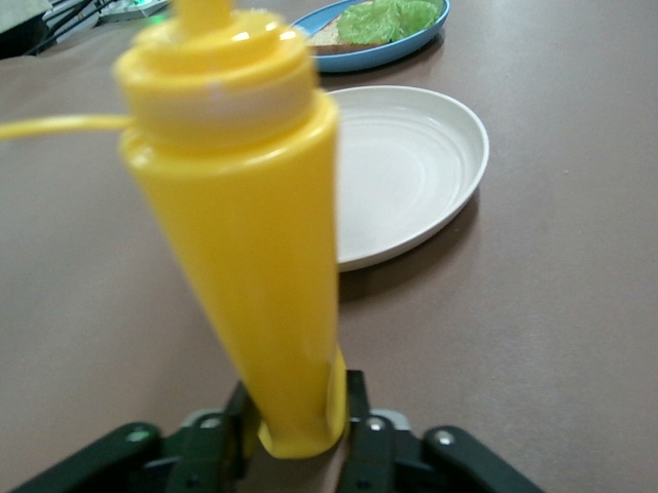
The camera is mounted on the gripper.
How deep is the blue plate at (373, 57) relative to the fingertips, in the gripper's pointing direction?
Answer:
25.5 cm.
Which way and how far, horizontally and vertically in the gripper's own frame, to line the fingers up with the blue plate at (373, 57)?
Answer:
Right by 5.5 cm, up by 22.1 cm.
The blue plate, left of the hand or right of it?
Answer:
Right.
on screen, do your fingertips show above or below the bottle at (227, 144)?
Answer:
Below.
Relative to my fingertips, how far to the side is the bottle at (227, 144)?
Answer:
Left by 0.6 cm.
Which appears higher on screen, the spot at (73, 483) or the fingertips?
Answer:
The fingertips.
